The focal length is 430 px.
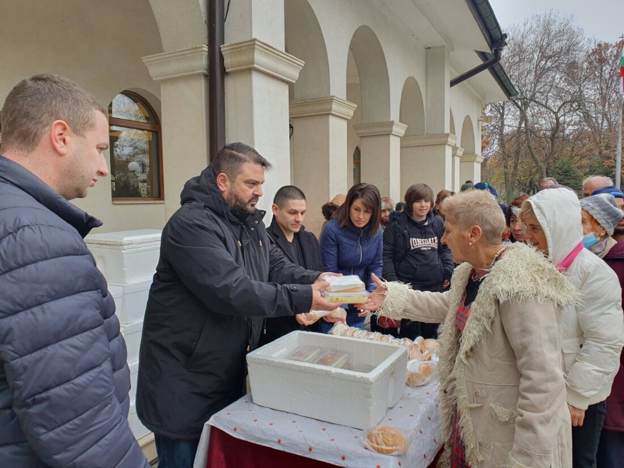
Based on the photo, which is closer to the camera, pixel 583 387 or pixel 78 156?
pixel 78 156

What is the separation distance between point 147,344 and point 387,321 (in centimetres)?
204

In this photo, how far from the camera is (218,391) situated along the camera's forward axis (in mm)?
2123

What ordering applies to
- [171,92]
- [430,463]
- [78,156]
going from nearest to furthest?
[78,156], [430,463], [171,92]

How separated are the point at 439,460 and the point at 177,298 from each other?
152cm

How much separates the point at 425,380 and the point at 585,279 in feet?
3.20

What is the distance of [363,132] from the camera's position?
27.4ft

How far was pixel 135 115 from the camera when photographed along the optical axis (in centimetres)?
770

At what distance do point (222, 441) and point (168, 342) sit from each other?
0.53 metres

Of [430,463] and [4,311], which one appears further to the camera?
[430,463]

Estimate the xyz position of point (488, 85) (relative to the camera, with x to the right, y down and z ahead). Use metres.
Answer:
(6.13, -5.14, 15.09)

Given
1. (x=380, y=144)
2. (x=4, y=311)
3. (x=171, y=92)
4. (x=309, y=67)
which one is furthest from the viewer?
(x=380, y=144)

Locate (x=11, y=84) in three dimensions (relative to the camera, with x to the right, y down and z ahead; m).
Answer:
(-4.04, -2.01, 5.84)

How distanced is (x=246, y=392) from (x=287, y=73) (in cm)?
362

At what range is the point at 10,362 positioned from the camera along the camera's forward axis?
1.05 m

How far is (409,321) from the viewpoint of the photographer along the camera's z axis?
15.3 feet

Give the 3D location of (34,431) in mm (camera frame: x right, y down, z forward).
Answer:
(-691, 491, 1081)

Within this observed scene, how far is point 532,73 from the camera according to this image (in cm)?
2761

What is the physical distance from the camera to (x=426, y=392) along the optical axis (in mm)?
2234

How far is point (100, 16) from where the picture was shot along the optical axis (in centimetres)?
682

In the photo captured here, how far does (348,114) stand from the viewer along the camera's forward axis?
21.0 ft

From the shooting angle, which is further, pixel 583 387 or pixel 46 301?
pixel 583 387

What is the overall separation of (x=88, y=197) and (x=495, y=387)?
6664mm
